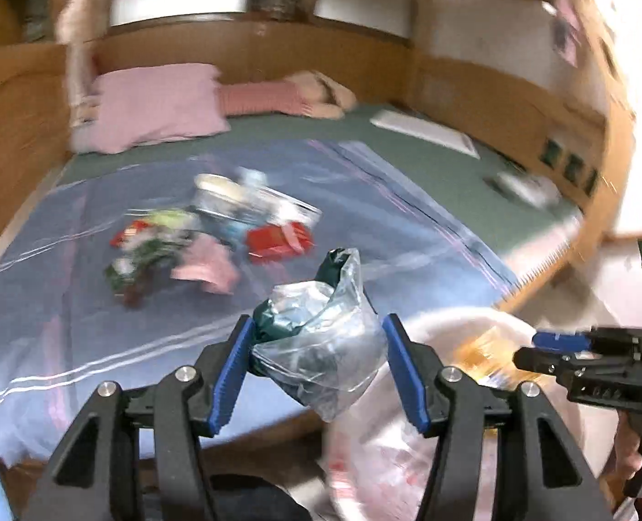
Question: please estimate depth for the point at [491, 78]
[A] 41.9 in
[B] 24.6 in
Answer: A

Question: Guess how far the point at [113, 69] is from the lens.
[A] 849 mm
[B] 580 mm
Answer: A

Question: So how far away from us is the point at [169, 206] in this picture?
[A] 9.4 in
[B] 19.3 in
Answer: B

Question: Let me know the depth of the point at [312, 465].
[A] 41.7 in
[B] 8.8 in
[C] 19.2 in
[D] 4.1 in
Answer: C

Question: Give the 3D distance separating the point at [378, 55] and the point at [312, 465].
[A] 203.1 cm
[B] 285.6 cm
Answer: A

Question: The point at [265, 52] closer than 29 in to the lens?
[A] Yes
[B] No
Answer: B

